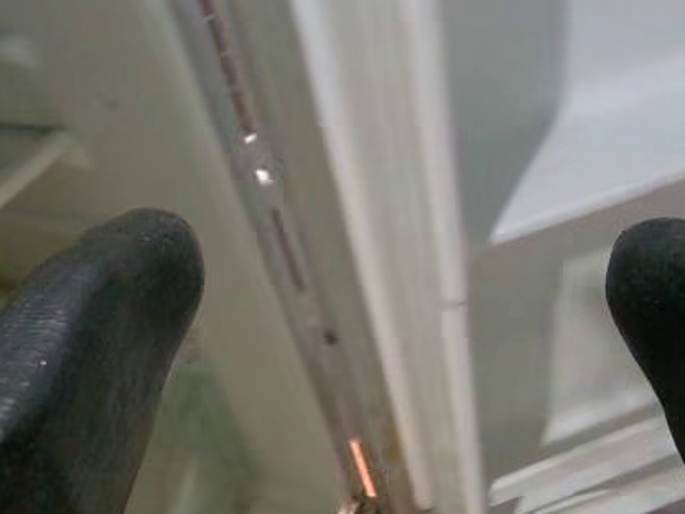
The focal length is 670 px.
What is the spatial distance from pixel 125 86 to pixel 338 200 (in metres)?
0.116

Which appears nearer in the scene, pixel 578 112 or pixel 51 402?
pixel 51 402

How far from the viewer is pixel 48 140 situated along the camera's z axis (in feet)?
1.190

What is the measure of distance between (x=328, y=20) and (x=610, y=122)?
0.169m

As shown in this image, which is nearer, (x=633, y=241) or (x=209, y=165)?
(x=633, y=241)

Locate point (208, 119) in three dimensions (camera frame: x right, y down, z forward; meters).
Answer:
(-0.064, -0.066, 0.320)

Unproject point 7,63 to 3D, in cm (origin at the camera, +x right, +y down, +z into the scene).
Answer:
(-16.8, -9.7, 33.6)

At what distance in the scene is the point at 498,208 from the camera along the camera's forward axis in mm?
310

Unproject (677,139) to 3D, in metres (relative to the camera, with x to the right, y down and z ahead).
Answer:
(0.166, -0.058, 0.323)

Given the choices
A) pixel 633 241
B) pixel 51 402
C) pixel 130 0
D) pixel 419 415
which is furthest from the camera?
pixel 419 415

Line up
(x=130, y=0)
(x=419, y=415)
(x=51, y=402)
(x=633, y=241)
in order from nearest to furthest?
1. (x=51, y=402)
2. (x=633, y=241)
3. (x=130, y=0)
4. (x=419, y=415)

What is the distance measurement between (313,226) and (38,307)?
0.955 ft

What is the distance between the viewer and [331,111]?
28.2 centimetres

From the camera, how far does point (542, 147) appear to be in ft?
1.077

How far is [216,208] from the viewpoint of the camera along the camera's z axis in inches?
14.39

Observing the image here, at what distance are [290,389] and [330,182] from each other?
0.208 m

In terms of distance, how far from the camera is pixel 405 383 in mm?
407

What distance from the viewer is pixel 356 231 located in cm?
33.4

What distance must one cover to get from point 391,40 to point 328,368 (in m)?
0.279

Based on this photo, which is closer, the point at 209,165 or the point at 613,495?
the point at 209,165

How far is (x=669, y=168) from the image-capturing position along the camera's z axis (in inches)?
12.31

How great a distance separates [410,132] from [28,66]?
8.28 inches

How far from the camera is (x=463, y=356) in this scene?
323mm
